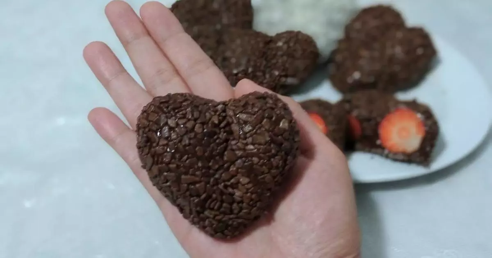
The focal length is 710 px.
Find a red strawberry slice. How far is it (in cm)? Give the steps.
Position in the image: (401, 131)
Endpoints: (381, 142), (421, 121)
Span in pixels = √((421 − 381)² + (142 − 121)²) = 45 px
Real span ≈ 2.7 cm
Distance from the camera = focal length × real span ÷ span in pixels = 710 × 2.7 ÷ 45 = 42.6 cm
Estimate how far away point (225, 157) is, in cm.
32.9
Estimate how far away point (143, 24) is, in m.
0.414
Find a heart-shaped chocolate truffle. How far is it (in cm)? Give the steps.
Position in the image: (217, 157)
Endpoints: (137, 145), (292, 165)
Span in pixels = √((292 − 137)² + (165 − 145)²) = 156 px
Real span ≈ 7.2 cm
Distance from the camera = focal length × real span ÷ span in pixels = 710 × 7.2 ÷ 156 = 32.8 cm
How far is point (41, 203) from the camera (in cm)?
42.1
